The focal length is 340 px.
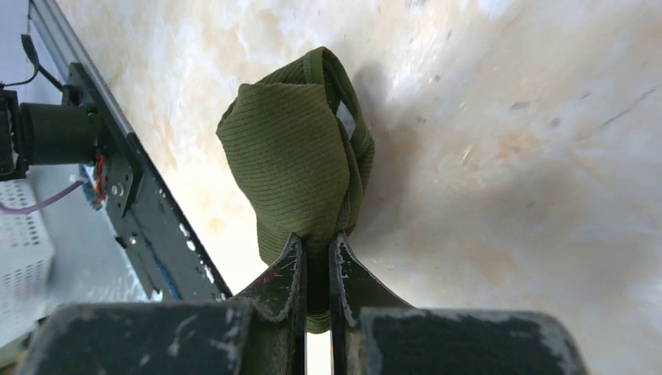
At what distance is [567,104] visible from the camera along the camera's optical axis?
11.5cm

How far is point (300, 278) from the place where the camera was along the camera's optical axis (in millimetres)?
90

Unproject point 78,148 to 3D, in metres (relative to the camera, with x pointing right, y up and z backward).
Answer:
(-0.261, 0.042, -0.344)

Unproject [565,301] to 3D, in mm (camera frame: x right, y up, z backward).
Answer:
(86, -41, -123)

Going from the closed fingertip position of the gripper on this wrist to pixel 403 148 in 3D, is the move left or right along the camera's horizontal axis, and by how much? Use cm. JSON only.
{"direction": "right", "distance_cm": 3.7}

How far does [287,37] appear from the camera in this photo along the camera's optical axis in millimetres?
192

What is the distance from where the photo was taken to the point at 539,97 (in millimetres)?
120

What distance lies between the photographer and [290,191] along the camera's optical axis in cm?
13.0

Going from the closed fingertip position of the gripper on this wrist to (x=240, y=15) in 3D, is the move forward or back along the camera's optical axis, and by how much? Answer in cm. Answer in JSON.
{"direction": "forward", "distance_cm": 6.6}

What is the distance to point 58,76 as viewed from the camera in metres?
0.451

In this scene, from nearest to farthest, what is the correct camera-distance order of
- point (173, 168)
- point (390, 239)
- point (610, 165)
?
point (610, 165) → point (390, 239) → point (173, 168)

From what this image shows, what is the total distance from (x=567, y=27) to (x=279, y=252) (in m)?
0.136

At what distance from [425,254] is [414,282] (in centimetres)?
1.6

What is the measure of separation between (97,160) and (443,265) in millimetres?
381

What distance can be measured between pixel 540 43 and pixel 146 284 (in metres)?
0.378

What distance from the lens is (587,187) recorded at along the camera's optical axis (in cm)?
11.5

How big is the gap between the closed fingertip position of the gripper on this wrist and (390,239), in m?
0.038

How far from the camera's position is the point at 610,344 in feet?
0.381

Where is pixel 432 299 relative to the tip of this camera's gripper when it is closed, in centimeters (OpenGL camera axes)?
(5.1, -3.0, -0.7)

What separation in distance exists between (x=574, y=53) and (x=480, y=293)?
9.6 centimetres

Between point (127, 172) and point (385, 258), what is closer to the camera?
point (385, 258)

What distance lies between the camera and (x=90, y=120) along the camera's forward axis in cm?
35.0

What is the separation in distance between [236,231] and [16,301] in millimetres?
622

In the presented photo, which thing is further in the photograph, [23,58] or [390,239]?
[23,58]

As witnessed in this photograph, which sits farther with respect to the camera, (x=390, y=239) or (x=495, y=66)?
(x=390, y=239)

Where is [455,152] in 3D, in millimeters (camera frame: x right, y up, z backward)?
(52, 16, -141)

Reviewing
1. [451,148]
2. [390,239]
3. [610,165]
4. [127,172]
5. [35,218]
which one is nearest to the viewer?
[610,165]
